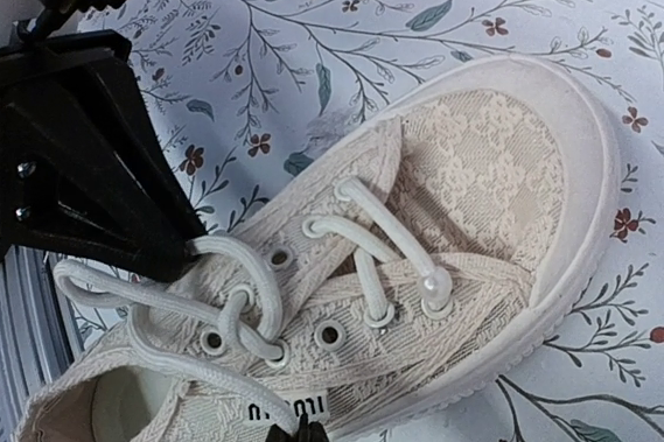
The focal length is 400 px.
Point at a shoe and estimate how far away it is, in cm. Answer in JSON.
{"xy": [424, 254], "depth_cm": 10.0}
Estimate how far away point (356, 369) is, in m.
0.103
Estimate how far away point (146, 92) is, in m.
0.272
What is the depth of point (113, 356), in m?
0.115
